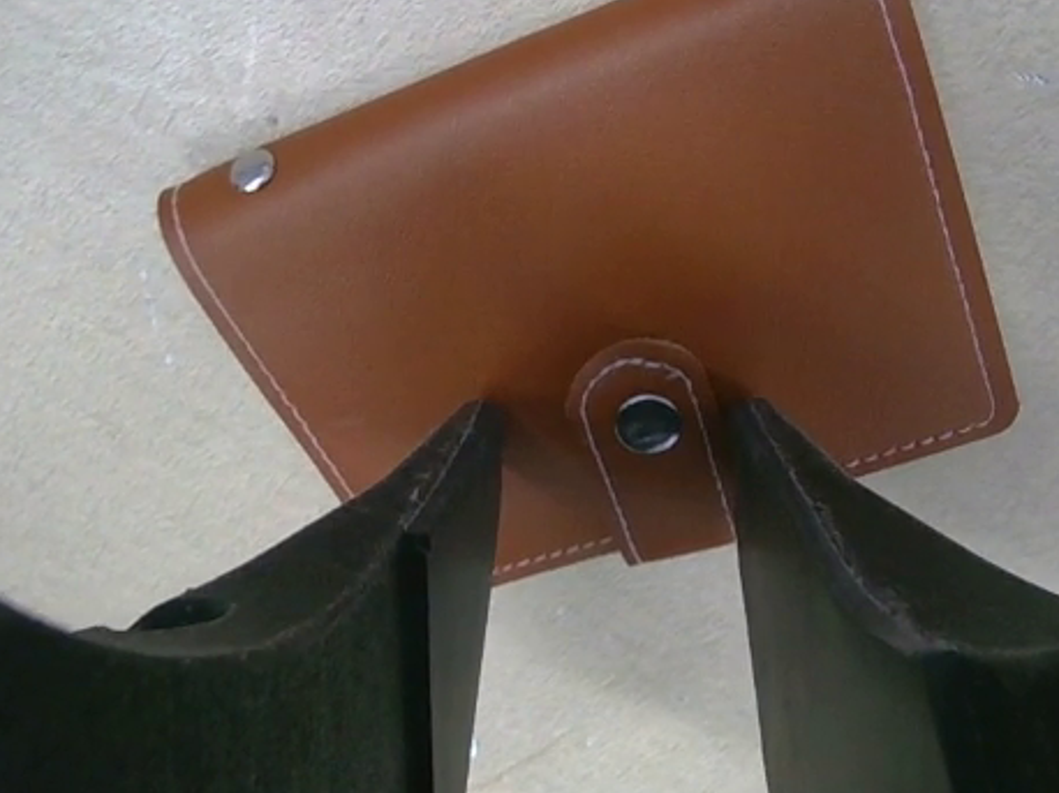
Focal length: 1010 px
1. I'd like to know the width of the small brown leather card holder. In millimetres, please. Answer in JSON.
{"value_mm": 103}
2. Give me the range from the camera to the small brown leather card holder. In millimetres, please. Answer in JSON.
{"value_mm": 137}
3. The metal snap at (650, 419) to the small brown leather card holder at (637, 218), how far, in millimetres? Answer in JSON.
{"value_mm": 29}
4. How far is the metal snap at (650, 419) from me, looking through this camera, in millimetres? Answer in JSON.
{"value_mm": 143}
